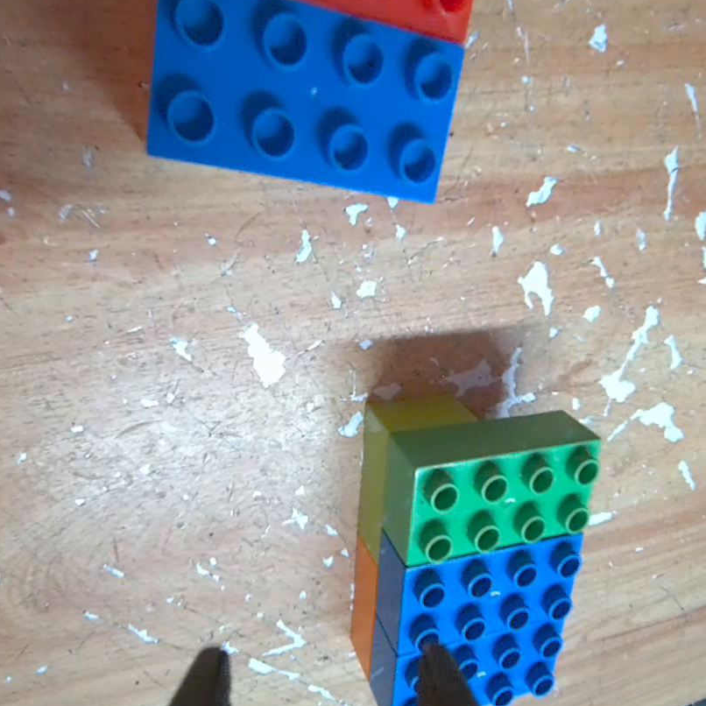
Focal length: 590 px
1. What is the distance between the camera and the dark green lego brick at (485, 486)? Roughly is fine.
17 cm.
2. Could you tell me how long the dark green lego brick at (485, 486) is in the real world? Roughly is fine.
Somewhere around 7 cm.
